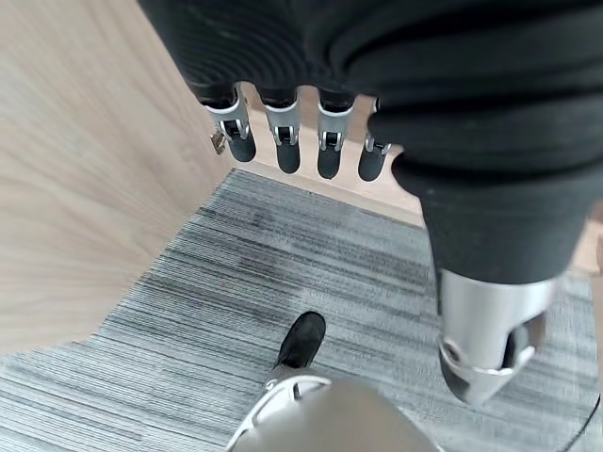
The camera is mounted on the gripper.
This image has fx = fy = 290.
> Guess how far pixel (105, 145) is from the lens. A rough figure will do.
296 millimeters.
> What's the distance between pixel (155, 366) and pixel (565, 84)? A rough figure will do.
661 millimeters.
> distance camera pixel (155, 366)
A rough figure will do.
559 millimeters.
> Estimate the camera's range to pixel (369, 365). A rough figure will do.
596 millimeters.
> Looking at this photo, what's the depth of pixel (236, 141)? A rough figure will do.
166 millimeters.
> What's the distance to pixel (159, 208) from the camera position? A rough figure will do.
463 millimeters.
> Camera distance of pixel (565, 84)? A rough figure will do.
39 millimeters.
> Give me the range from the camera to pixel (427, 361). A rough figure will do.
609 millimeters.
